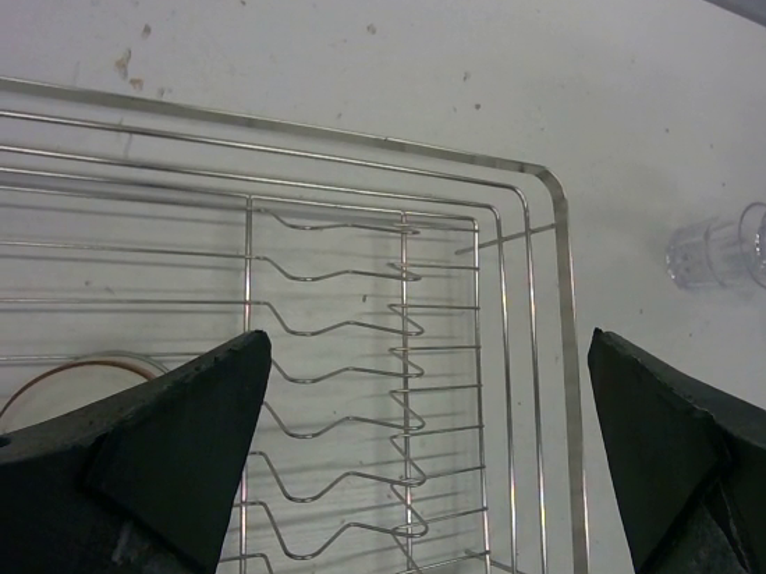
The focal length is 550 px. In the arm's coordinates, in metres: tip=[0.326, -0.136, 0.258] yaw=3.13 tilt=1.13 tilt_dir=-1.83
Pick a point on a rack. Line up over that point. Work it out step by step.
Rack: at (412, 479)
Spot straight below the gripper: (261, 391)
Offset right in the picture ≈ 0.114 m
Offset up in the picture ≈ -0.063 m
Picture right, in the arm's axes = (cos(yaw), sin(yaw)) = (cos(3.13), sin(3.13)) = (-1.000, 0.012)
Picture up, in the arm's axes = (-sin(yaw), cos(yaw)) = (-0.012, -1.000)
Move = offset right * picture right + offset up * picture up = 0.114 * (-1.000, 0.012) + (-0.063) * (-0.012, -1.000) = (-0.113, 0.064) m
Goal = tip + move = (0.326, -0.136) + (-0.113, 0.064) = (0.213, -0.072) m
Distance to move = sqrt((-0.113)^2 + 0.064^2) = 0.130 m
Lined up before the move (within 0.02 m)? 0.130 >= 0.02, so no
